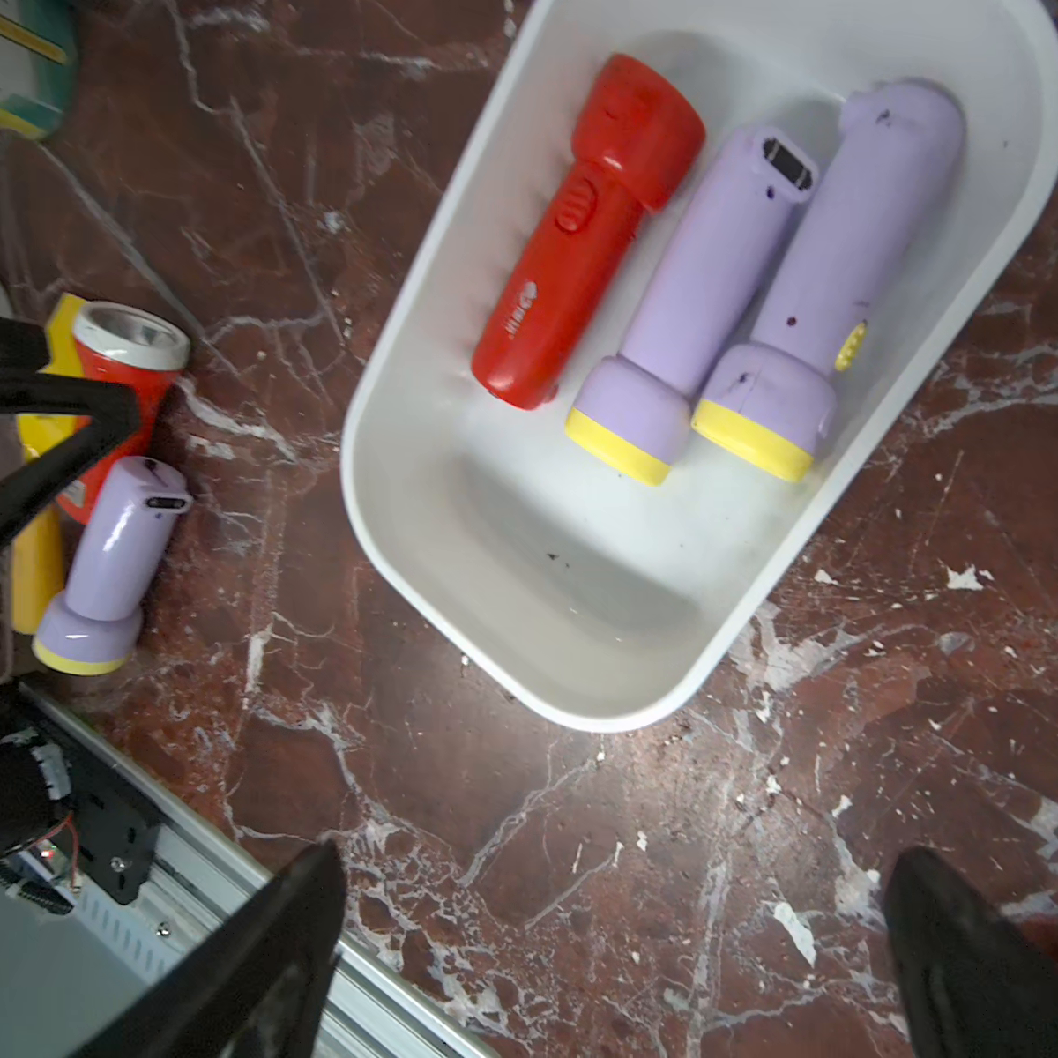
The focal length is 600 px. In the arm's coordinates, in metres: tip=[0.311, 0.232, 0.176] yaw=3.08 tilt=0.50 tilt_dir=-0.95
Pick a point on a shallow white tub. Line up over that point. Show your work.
Shallow white tub: at (597, 582)
Where the gripper would land: (716, 672)
Error right in the picture ≈ -0.065 m
Error up in the picture ≈ 0.015 m
Picture right, in the arm's axes = (cos(yaw), sin(yaw)) = (cos(3.08), sin(3.08)) = (-0.998, 0.062)
Picture up, in the arm's axes = (-sin(yaw), cos(yaw)) = (-0.062, -0.998)
Move = error right × picture right + error up × picture up = -0.065 × (-0.998, 0.062) + 0.015 × (-0.062, -0.998) = (0.064, -0.019) m
New position = tip + move = (0.311, 0.232) + (0.064, -0.019) = (0.375, 0.213) m
Distance to move = √(0.064² + (-0.019)²) = 0.067 m
Lined up already (within 0.02 m)? 0.067 ≥ 0.02, so no
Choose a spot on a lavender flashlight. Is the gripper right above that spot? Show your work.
Lavender flashlight: at (632, 409)
Where the gripper would land: (716, 672)
Error right in the picture ≈ -0.035 m
Error up in the picture ≈ 0.082 m
Picture right, in the arm's axes = (cos(yaw), sin(yaw)) = (cos(3.08), sin(3.08)) = (-0.998, 0.062)
Picture up, in the arm's axes = (-sin(yaw), cos(yaw)) = (-0.062, -0.998)
Move = error right × picture right + error up × picture up = -0.035 × (-0.998, 0.062) + 0.082 × (-0.062, -0.998) = (0.030, -0.084) m
New position = tip + move = (0.311, 0.232) + (0.030, -0.084) = (0.341, 0.148) m
Distance to move = √(0.030² + (-0.084)²) = 0.089 m
Lined up (within 0.02 m)? 0.089 ≥ 0.02, so no
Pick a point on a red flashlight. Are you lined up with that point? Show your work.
Red flashlight: at (638, 134)
Where the gripper would land: (716, 672)
Error right in the picture ≈ -0.034 m
Error up in the picture ≈ 0.170 m
Picture right, in the arm's axes = (cos(yaw), sin(yaw)) = (cos(3.08), sin(3.08)) = (-0.998, 0.062)
Picture up, in the arm's axes = (-sin(yaw), cos(yaw)) = (-0.062, -0.998)
Move = error right × picture right + error up × picture up = -0.034 × (-0.998, 0.062) + 0.170 × (-0.062, -0.998) = (0.023, -0.172) m
New position = tip + move = (0.311, 0.232) + (0.023, -0.172) = (0.334, 0.060) m
Distance to move = √(0.023² + (-0.172)²) = 0.174 m
Lined up (within 0.02 m)? 0.174 ≥ 0.02, so no
